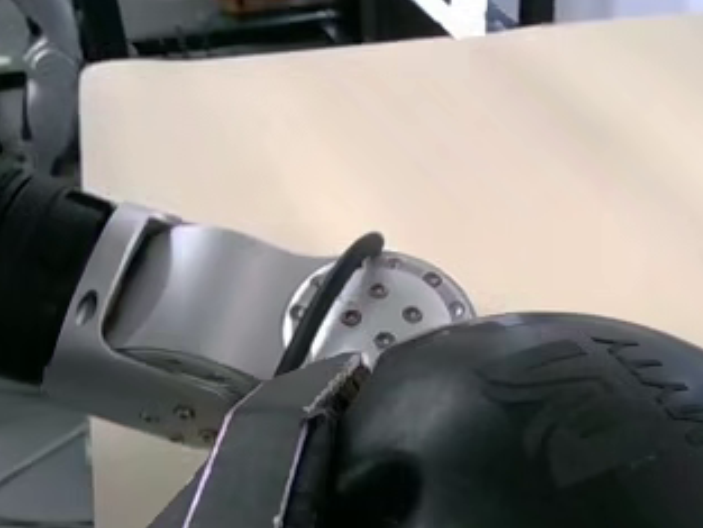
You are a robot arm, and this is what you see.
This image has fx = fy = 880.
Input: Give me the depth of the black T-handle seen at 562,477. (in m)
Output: about 0.067 m
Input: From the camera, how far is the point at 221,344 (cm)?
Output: about 24.5 cm
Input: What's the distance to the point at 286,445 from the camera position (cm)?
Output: about 7.4 cm
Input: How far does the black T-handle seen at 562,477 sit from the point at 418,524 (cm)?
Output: about 1.2 cm
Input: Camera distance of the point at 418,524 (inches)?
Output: about 2.7 in
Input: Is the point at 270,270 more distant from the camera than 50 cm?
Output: no
